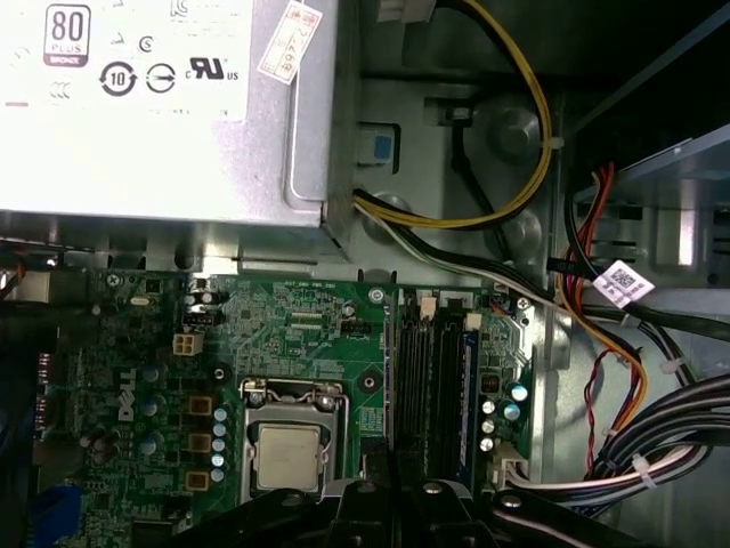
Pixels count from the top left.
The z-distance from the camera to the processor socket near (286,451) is 8.6 in.
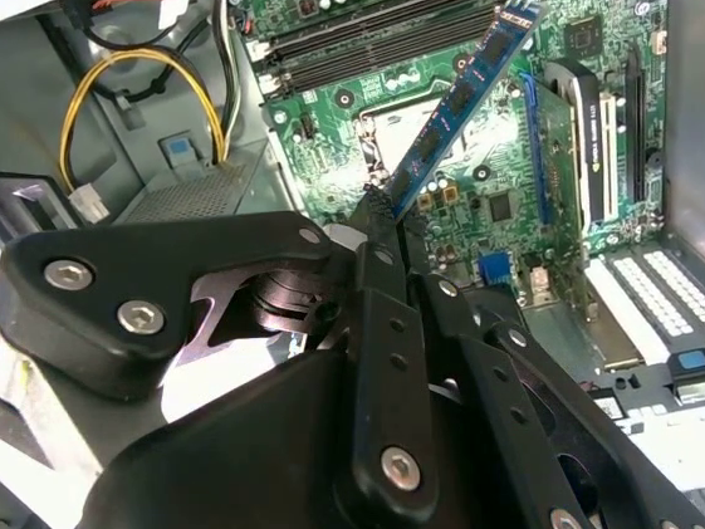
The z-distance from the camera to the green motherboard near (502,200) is 13.8 in.
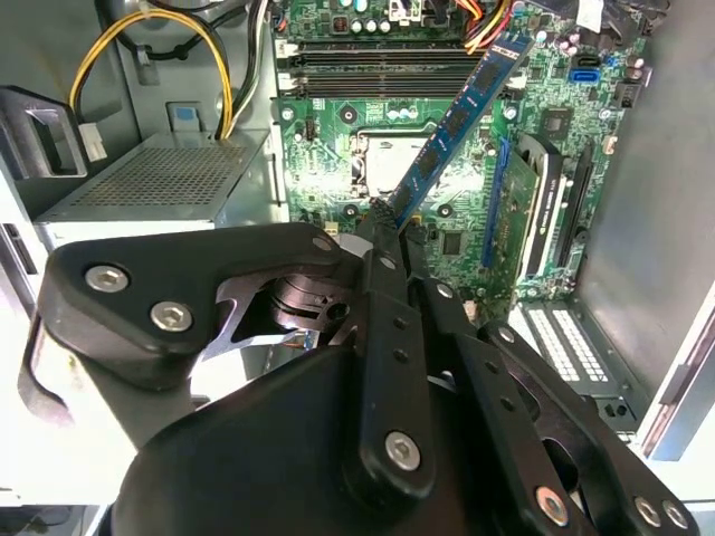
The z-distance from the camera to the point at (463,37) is 9.2 in.
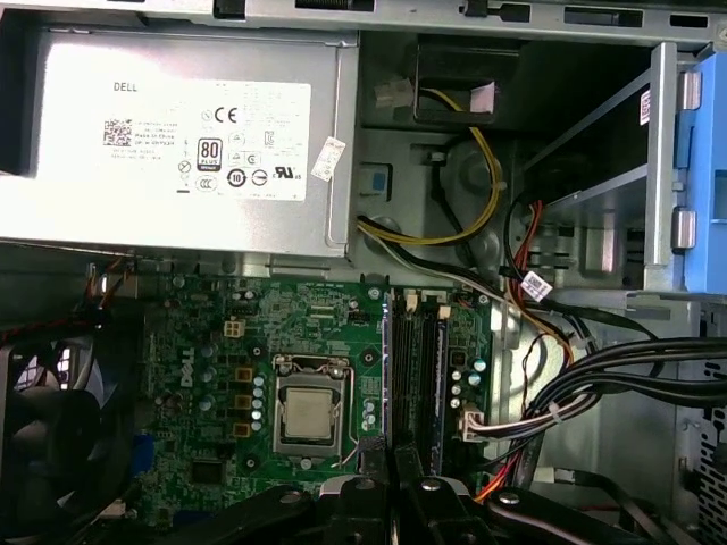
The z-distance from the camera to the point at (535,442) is 9.6 in.
